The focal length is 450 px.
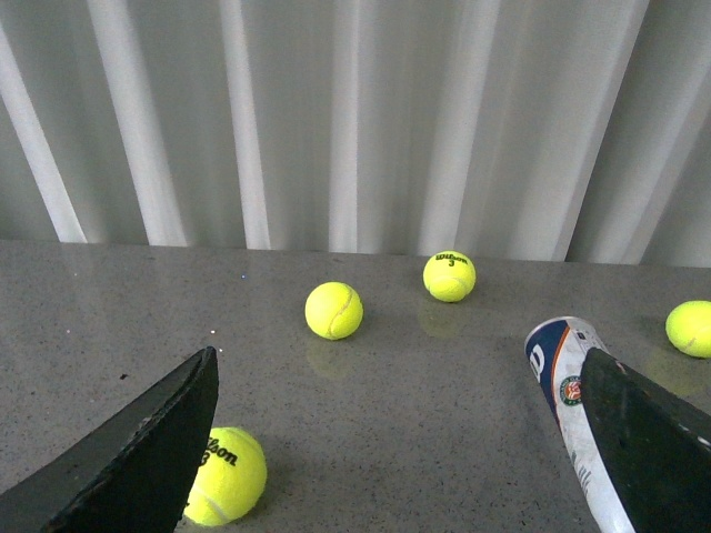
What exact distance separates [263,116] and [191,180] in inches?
5.94

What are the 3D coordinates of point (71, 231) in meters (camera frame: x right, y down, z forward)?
(-0.430, -0.063, 0.667)

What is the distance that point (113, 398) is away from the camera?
1.388ft

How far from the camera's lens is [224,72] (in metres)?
0.561

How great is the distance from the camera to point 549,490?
0.370 metres

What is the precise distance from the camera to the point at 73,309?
53.7 centimetres

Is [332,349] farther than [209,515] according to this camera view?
Yes

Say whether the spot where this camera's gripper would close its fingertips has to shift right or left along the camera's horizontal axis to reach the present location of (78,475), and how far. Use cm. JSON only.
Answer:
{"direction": "left", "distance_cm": 4.8}

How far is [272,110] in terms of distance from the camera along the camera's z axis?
0.579 m

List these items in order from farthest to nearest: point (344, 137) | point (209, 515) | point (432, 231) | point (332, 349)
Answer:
point (432, 231)
point (344, 137)
point (332, 349)
point (209, 515)

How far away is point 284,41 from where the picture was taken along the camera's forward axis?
0.540 meters

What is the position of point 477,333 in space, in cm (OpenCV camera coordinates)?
(15.0, 7.4, 54.3)

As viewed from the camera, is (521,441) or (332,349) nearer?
(521,441)

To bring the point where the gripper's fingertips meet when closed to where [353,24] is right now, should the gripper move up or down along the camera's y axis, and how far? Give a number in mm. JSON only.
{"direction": "up", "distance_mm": 319}

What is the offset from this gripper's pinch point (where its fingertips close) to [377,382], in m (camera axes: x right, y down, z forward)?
(0.014, 0.093, 0.361)

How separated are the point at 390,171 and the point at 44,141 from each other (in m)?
0.466

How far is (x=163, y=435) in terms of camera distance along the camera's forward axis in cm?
7.6

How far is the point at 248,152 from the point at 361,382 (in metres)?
0.348

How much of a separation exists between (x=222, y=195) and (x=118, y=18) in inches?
9.68

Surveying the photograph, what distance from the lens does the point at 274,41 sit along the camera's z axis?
53.8 centimetres

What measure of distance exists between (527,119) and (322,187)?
0.971 feet

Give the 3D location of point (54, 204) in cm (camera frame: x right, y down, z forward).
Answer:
(-43.8, -10.0, 64.2)

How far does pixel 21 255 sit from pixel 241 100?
0.394m

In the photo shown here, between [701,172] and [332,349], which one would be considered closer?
[332,349]

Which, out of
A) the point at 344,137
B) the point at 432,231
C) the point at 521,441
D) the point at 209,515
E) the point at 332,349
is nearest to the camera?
the point at 209,515

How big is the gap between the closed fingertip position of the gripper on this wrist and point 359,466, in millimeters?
309

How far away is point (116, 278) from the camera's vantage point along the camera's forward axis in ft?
1.972
